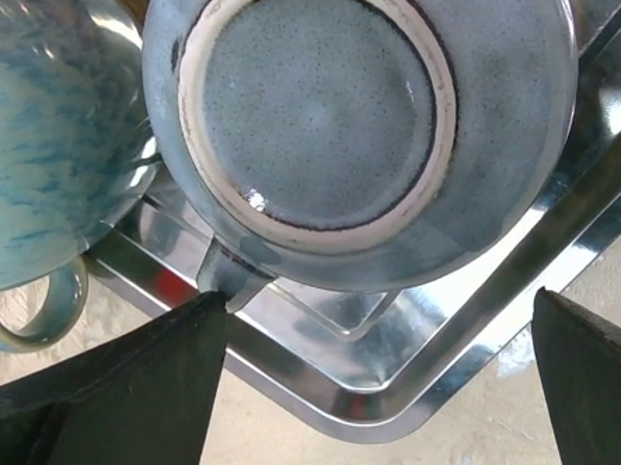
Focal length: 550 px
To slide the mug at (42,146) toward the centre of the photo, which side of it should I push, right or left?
Left.
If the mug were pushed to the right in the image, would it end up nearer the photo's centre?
Yes.
